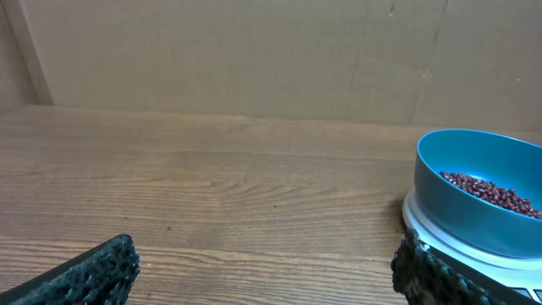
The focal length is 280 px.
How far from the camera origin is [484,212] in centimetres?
23.4

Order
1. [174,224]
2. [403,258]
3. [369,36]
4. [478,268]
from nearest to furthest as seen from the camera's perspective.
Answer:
[403,258]
[478,268]
[174,224]
[369,36]

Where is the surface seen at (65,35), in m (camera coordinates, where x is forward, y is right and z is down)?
(0.556, -0.421, -0.241)

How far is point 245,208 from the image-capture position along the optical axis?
35.7cm

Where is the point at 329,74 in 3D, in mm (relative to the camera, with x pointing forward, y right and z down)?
(577, 122, -166)

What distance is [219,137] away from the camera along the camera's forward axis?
52.5 centimetres

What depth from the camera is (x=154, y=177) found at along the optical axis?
0.408m

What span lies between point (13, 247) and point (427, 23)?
0.711 metres

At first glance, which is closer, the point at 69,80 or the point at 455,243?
the point at 455,243

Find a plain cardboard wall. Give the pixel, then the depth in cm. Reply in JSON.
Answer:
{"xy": [255, 59], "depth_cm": 56.8}

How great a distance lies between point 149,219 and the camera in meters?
0.332

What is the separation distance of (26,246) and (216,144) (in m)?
0.289

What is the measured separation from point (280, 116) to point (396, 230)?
0.367m

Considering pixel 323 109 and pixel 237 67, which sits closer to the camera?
pixel 237 67

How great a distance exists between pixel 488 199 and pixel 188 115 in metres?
0.545

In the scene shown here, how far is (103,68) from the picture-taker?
58.6 centimetres

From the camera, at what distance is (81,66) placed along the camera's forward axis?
1.921 ft

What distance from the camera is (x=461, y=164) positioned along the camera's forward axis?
0.359 meters
